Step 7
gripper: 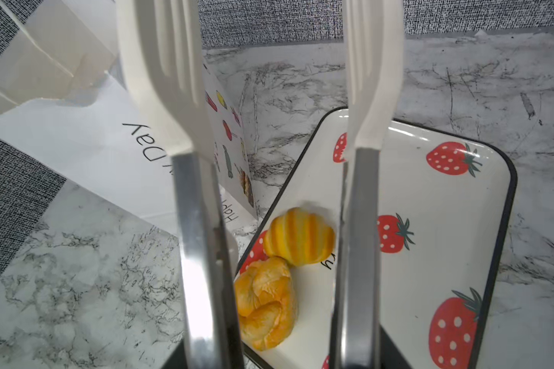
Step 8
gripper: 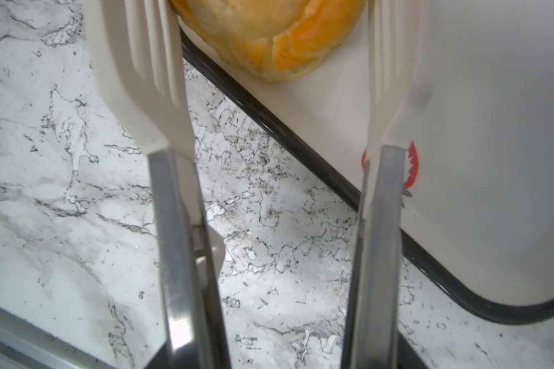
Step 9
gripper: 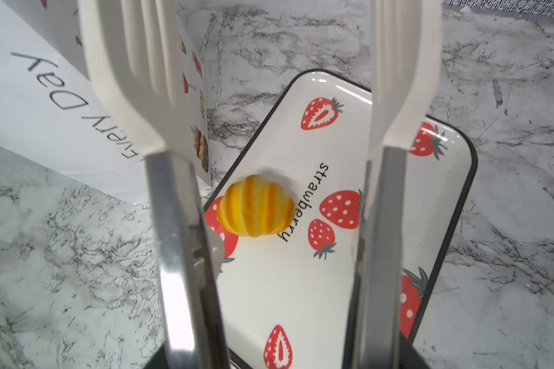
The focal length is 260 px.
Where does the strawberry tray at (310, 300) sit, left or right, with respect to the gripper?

right

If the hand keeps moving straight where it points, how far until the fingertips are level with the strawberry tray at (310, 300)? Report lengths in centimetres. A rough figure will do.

13 cm

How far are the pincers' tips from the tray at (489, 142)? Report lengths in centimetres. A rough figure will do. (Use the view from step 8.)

13 cm

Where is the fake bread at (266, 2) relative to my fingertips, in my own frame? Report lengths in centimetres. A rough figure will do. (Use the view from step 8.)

1 cm to the left, 9 cm up, 4 cm forward

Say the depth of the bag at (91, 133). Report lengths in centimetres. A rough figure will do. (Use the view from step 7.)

20 cm

